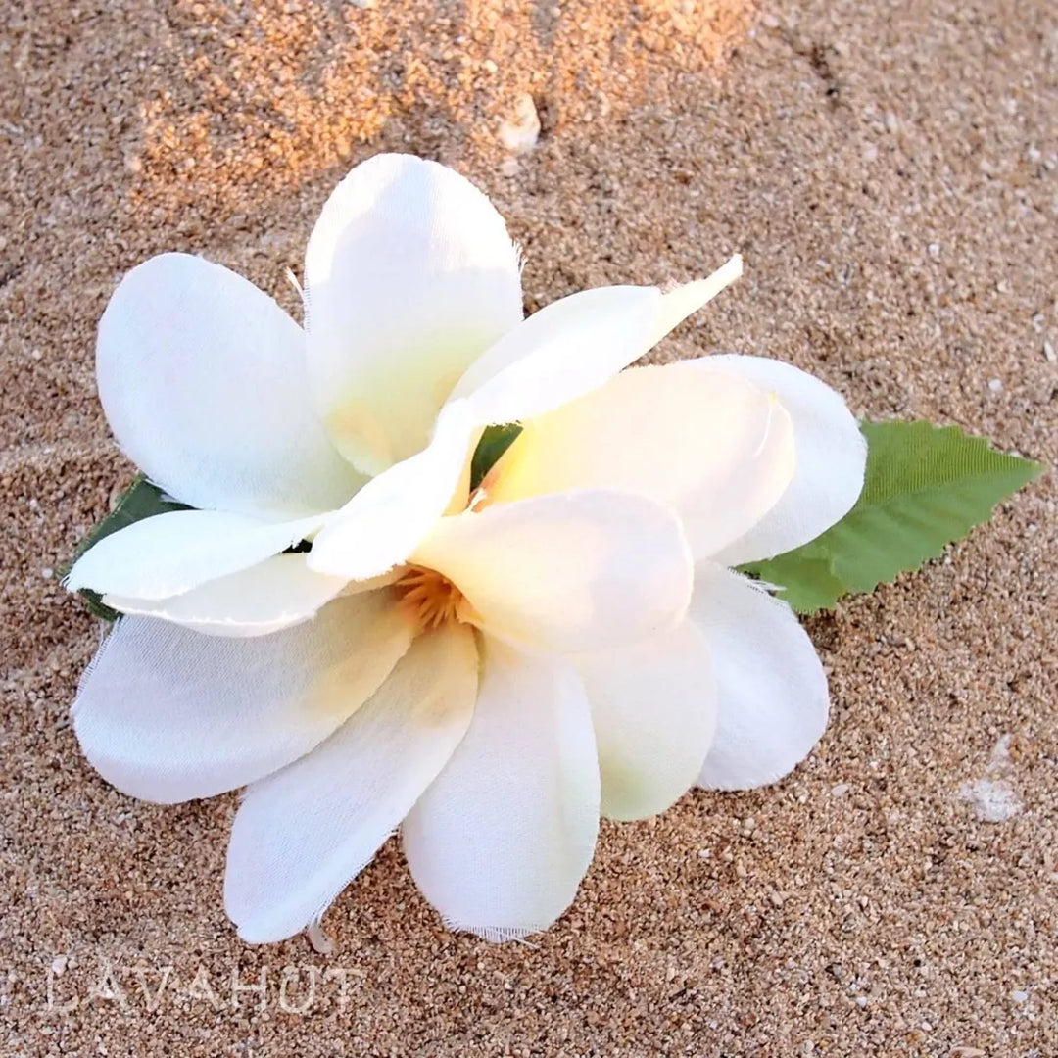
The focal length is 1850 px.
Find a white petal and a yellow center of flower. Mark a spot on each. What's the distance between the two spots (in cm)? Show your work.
White petal: at (228, 697), depth ≈ 23.2 cm
Yellow center of flower: at (430, 598), depth ≈ 23.5 cm
Offset across the image ≈ 2.8 cm
Depth offset = 23.5 − 23.2 = 0.3 cm
Total distance = √(offset across the image² + depth offset²) = √(2.8² + 0.3²) = 2.8 cm
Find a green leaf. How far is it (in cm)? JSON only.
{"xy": [899, 511], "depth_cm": 28.2}
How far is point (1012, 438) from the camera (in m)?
0.318
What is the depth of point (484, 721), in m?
0.230
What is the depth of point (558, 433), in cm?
22.3
